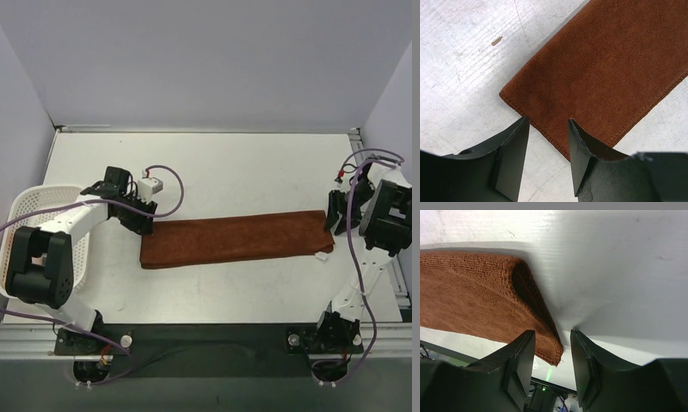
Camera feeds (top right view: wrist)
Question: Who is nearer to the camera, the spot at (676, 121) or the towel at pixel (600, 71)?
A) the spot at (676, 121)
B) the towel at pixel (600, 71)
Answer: B) the towel at pixel (600, 71)

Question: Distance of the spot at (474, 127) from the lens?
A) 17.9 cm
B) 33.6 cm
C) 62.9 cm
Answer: A) 17.9 cm

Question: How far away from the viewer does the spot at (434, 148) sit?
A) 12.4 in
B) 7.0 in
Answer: B) 7.0 in

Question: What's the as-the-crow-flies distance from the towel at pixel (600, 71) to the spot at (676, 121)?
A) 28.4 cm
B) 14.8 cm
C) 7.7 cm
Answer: B) 14.8 cm

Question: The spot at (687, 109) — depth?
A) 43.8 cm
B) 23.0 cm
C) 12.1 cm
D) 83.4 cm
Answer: B) 23.0 cm

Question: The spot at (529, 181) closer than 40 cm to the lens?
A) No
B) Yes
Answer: B) Yes

